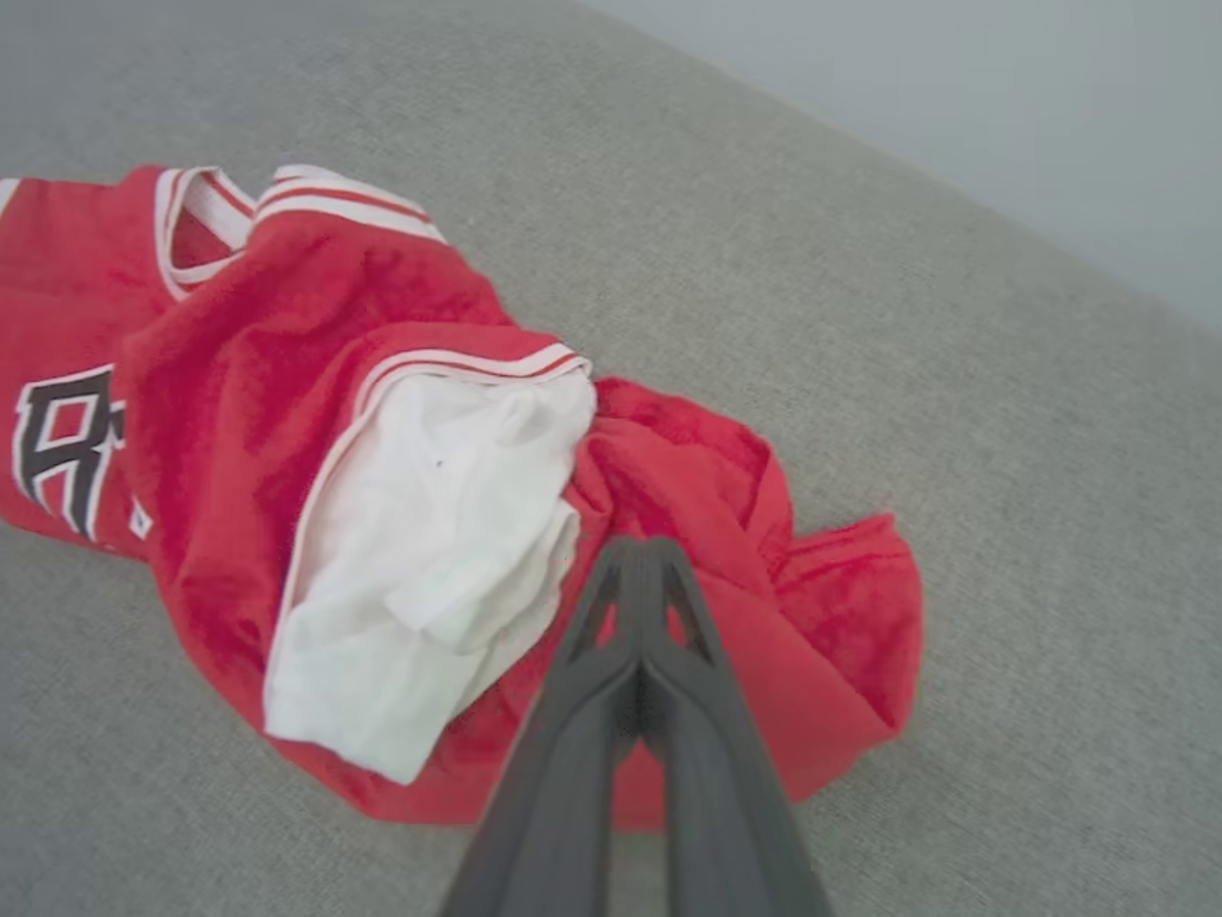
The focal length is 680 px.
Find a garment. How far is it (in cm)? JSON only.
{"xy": [222, 377], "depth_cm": 17.8}
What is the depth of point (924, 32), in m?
0.457
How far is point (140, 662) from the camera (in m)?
0.206
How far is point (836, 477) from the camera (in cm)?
24.1
